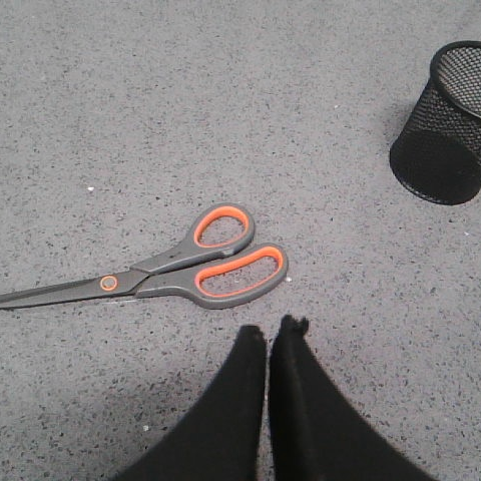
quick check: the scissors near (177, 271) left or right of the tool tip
Left.
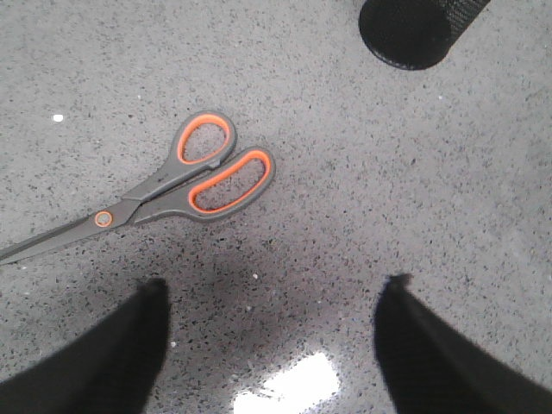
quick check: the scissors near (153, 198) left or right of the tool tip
Left.
